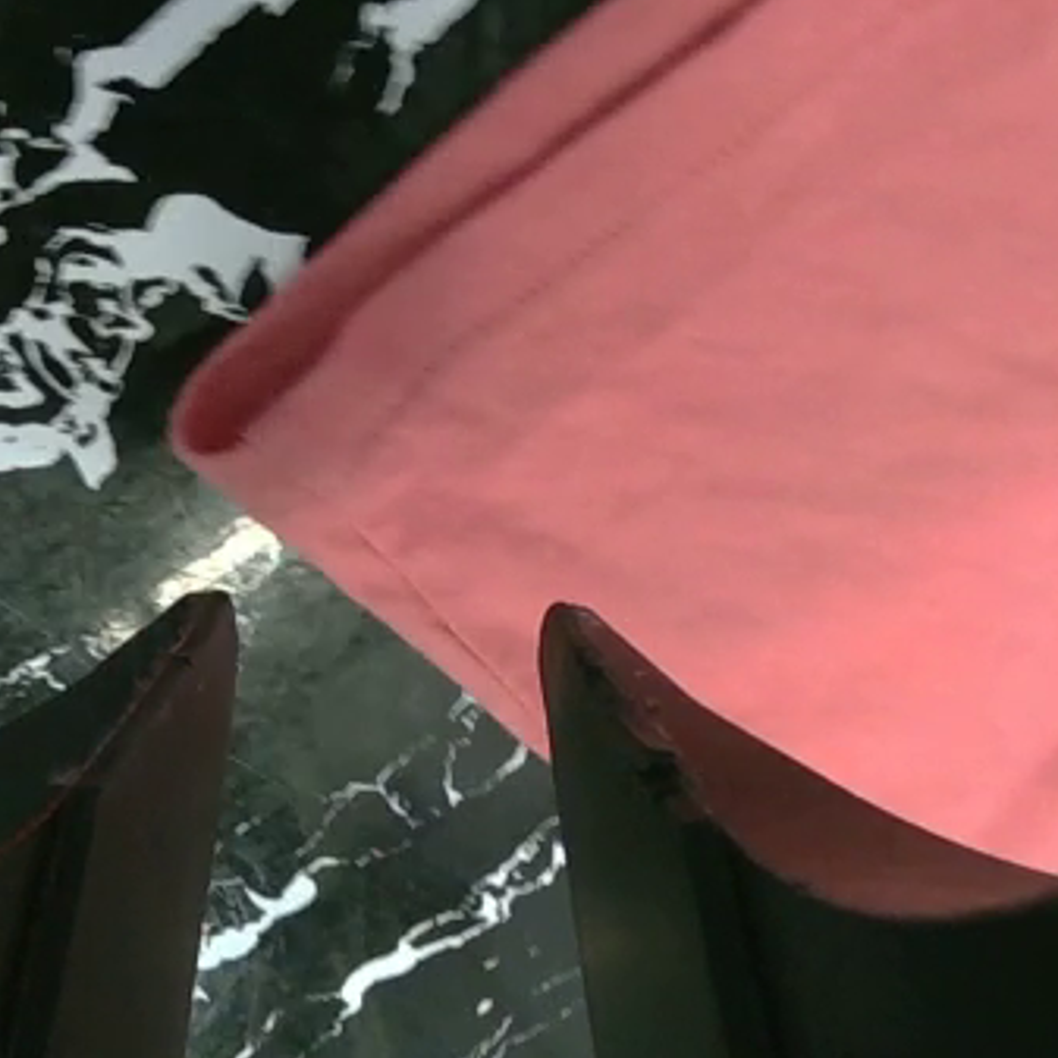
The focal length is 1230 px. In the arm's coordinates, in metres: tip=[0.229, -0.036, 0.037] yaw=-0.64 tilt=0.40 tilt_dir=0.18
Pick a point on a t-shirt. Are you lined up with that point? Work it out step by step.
T-shirt: at (890, 321)
Going straight down, the gripper lands at: (336, 516)
Error right in the picture ~ 0.082 m
Error up in the picture ~ 0.022 m
Picture right, in the arm's axes = (cos(yaw), sin(yaw)) = (cos(-0.64), sin(-0.64)) = (0.802, -0.597)
Picture up, in the arm's axes = (-sin(yaw), cos(yaw)) = (0.597, 0.802)
Move = error right * picture right + error up * picture up = 0.082 * (0.802, -0.597) + 0.022 * (0.597, 0.802) = (0.079, -0.031) m
Goal = tip + move = (0.229, -0.036) + (0.079, -0.031) = (0.308, -0.067) m
Distance to move = sqrt(0.079**2 + (-0.031)**2) = 0.085 m
Lined up (within 0.02 m)? 0.085 >= 0.02, so no
